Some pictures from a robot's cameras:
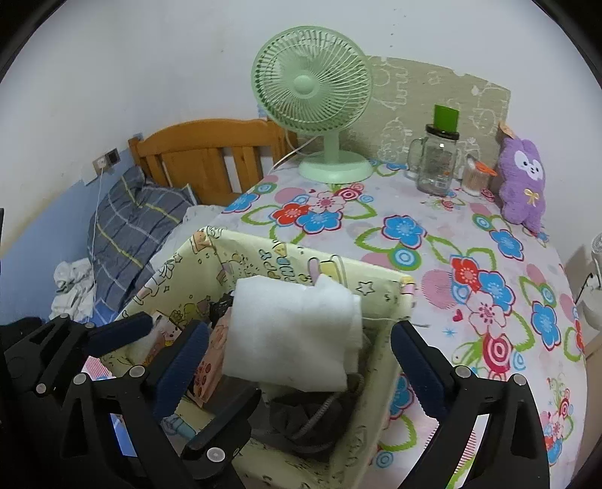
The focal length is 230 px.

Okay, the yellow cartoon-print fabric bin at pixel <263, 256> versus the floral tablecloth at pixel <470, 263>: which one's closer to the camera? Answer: the yellow cartoon-print fabric bin
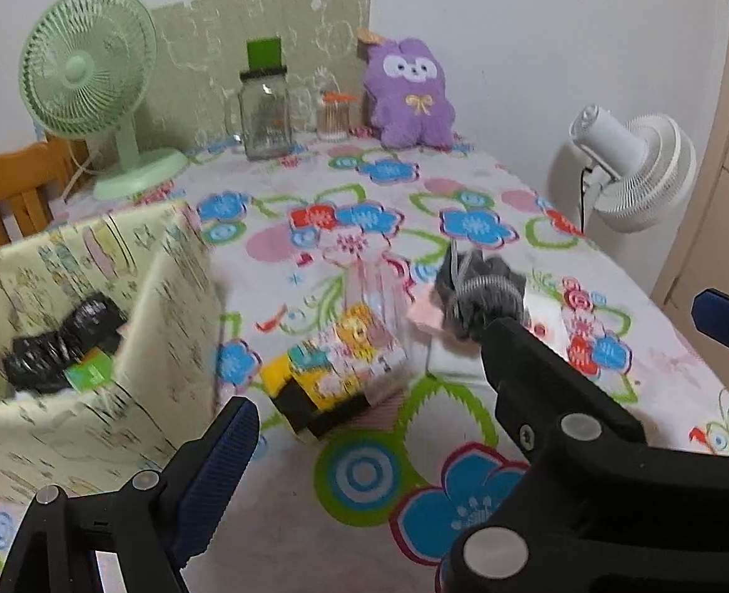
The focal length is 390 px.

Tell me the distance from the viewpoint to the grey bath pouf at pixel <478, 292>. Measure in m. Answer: 0.197 m
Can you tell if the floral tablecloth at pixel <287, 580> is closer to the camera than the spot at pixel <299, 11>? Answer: yes
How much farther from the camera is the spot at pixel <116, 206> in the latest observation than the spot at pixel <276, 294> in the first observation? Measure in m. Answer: 0.310 m
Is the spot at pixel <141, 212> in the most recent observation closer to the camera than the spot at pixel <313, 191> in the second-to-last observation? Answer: yes
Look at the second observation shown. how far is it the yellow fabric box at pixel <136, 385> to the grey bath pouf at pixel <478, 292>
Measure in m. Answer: 0.165 m
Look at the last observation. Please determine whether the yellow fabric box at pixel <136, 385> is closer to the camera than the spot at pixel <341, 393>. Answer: yes
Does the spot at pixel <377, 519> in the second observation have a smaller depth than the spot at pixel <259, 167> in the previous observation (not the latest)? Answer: yes
